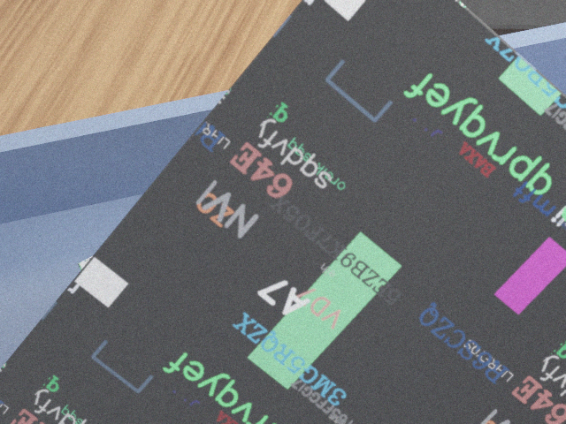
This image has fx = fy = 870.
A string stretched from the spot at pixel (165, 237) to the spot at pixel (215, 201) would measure 2.2 centimeters.
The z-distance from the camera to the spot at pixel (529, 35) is 52.7 centimeters.
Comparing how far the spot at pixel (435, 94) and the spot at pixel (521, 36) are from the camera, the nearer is the spot at pixel (435, 94).
